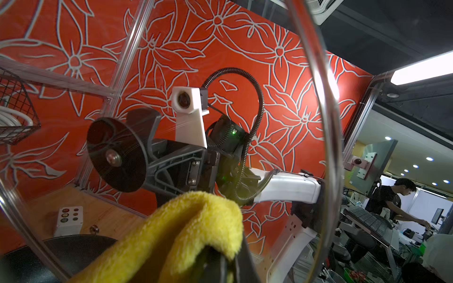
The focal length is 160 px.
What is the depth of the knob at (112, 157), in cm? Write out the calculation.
True span ~ 1.5 cm
Endpoints: (106, 150), (119, 165)
Span in pixels = sqrt((119 - 106)**2 + (165 - 150)**2) = 20 px
Distance = focal length * true span / span in pixels = 160 * 1.5 / 20 = 12.0 cm
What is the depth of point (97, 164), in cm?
13.4
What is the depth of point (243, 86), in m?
0.69
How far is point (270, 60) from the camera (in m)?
0.68
